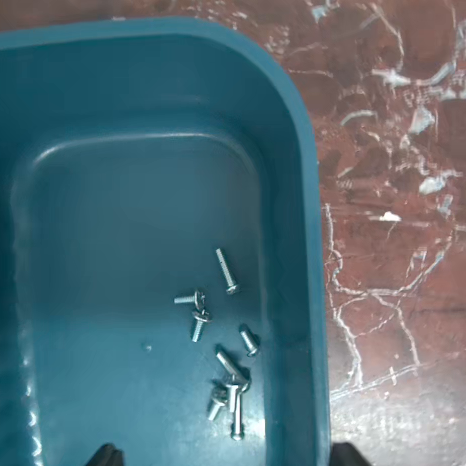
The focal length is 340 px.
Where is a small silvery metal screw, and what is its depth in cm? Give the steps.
Pixel: (227, 274)
Edge pixels: (221, 248), (234, 293)
Size in pixels = √((234 − 221)² + (293 − 248)²) = 47 px
Actual size ≈ 2.3 cm
Distance = focal length × actual size ÷ size in pixels = 340 × 2.3 ÷ 47 = 16.6 cm
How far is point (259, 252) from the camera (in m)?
0.177
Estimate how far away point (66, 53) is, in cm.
12.4
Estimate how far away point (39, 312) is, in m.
0.185
